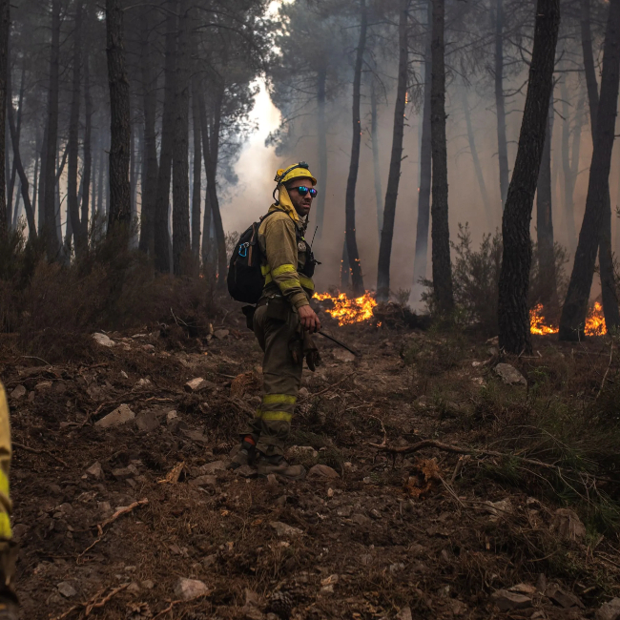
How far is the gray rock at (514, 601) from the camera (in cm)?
328.7
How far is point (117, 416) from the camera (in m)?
5.387
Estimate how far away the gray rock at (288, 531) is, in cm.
388.5
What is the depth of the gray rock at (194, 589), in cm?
323.2
